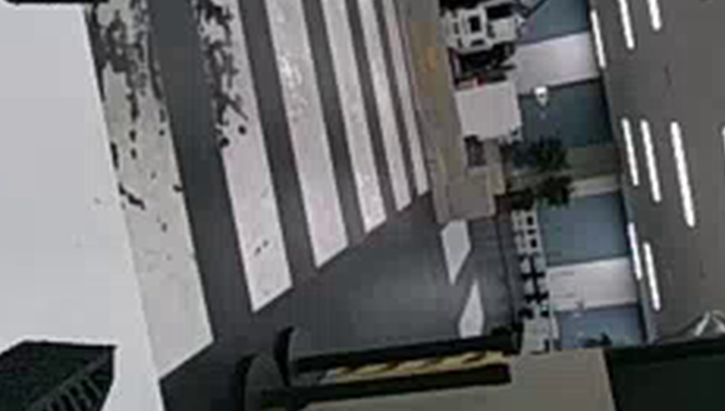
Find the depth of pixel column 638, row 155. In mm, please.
11403

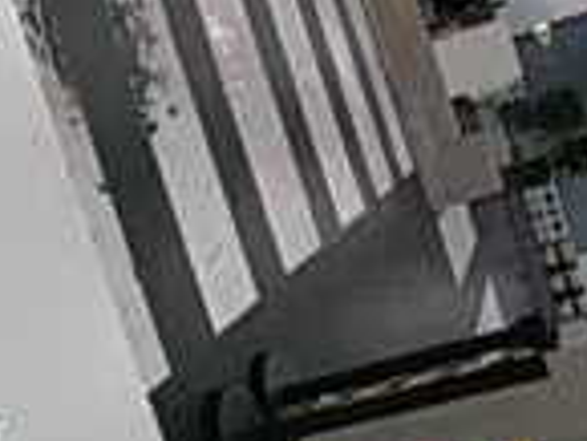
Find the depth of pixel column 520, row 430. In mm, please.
2533

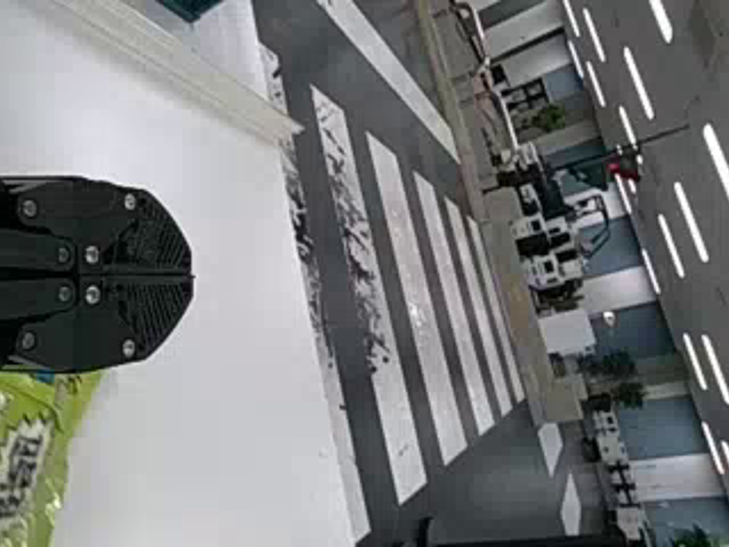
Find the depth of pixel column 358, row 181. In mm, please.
3031

